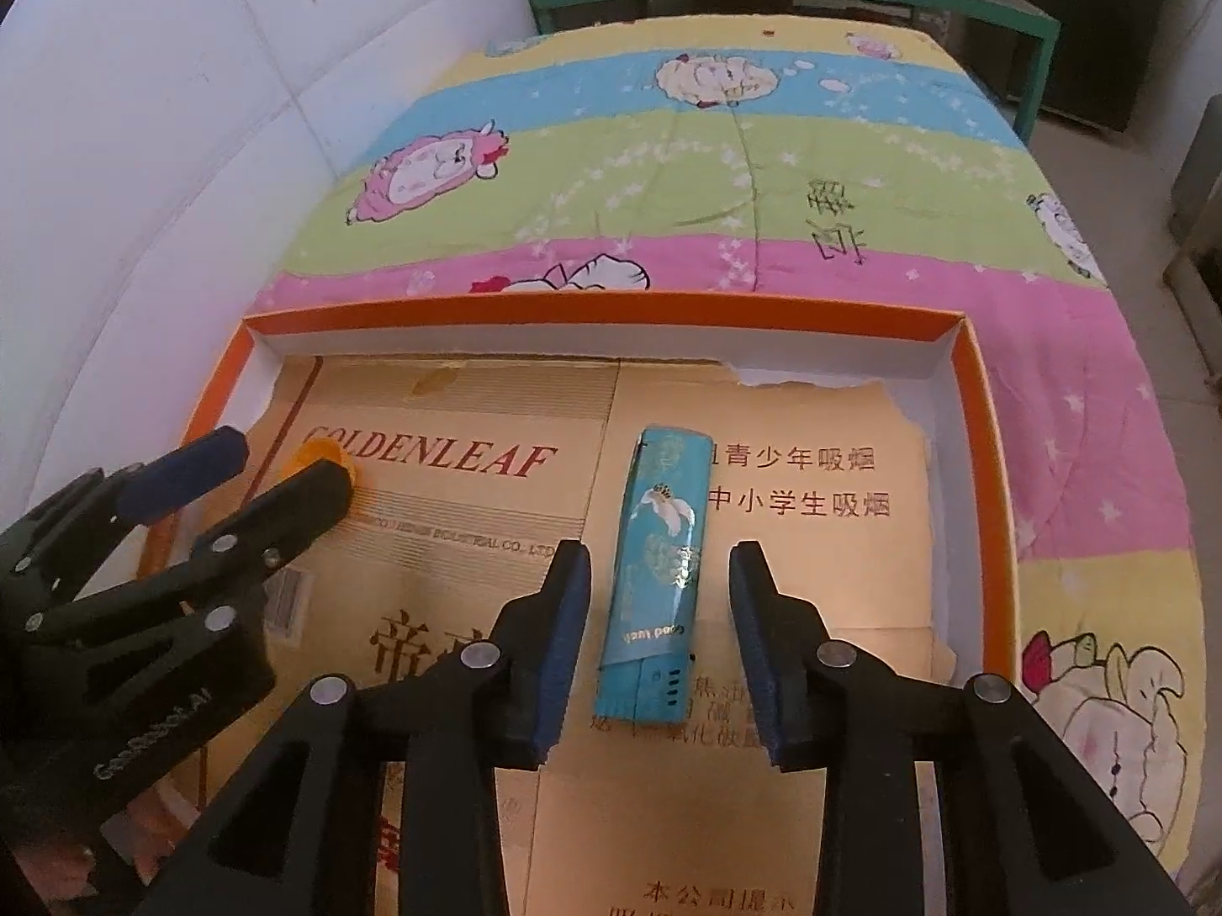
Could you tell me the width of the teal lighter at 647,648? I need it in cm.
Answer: 2.1 centimetres
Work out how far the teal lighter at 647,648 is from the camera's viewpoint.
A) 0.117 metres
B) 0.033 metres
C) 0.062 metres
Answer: A
